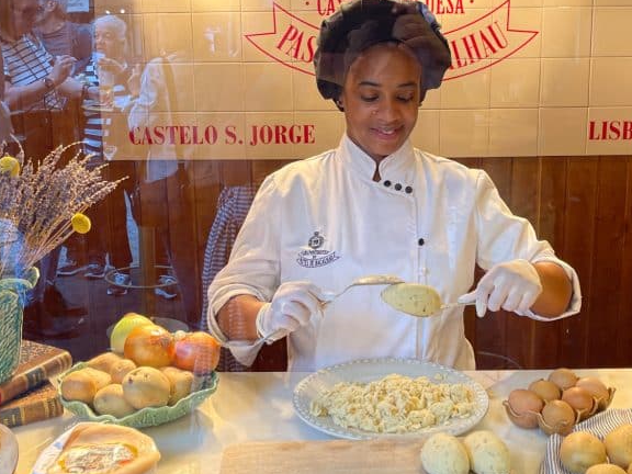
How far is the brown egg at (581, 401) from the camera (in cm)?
108.1
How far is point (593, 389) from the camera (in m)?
1.115
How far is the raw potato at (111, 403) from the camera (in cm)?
103.7
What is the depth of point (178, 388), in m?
1.076
